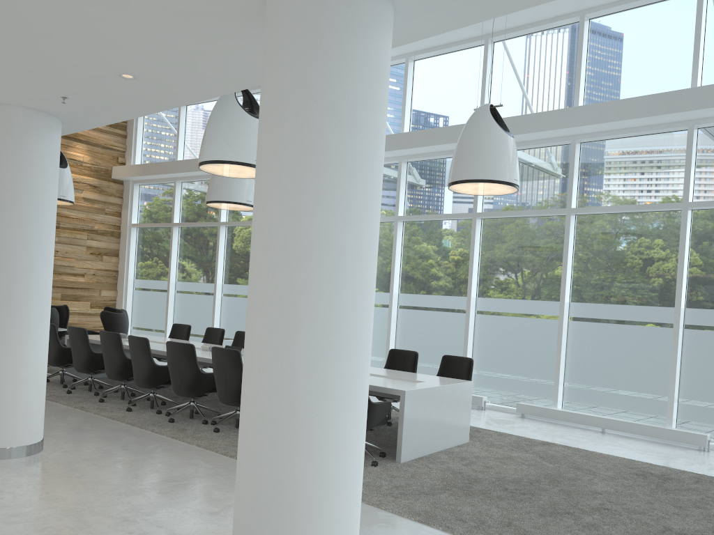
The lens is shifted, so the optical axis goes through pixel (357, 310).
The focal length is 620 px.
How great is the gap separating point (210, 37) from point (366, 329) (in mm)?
2035

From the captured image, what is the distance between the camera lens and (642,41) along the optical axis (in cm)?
879

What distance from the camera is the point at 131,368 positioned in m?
8.34

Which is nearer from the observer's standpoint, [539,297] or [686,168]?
[686,168]

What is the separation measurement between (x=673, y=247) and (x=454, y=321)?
358 centimetres

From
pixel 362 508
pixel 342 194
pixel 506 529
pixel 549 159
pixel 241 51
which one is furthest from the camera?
pixel 549 159

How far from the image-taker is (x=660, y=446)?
26.0 ft

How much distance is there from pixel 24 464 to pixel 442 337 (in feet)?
23.0

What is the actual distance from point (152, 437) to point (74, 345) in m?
3.04

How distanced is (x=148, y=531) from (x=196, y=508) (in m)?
0.52

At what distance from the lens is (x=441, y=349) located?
10761mm

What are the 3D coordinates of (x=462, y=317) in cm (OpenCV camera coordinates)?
(180, 12, 1053)

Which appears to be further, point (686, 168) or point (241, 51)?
point (686, 168)

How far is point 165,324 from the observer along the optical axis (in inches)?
588

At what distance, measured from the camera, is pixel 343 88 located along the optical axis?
289 cm

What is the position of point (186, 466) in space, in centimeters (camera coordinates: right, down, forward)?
(-154, 141, 560)

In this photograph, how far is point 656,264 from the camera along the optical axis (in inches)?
337

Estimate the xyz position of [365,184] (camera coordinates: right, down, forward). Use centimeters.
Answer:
(4, -61, 298)

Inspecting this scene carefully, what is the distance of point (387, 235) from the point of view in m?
11.6

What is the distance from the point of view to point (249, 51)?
3854 mm

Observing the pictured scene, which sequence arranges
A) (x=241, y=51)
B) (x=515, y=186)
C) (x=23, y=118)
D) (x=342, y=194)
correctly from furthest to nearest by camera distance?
(x=515, y=186) > (x=23, y=118) > (x=241, y=51) > (x=342, y=194)

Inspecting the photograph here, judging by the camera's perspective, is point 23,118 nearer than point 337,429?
No

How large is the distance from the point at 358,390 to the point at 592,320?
7.00 metres
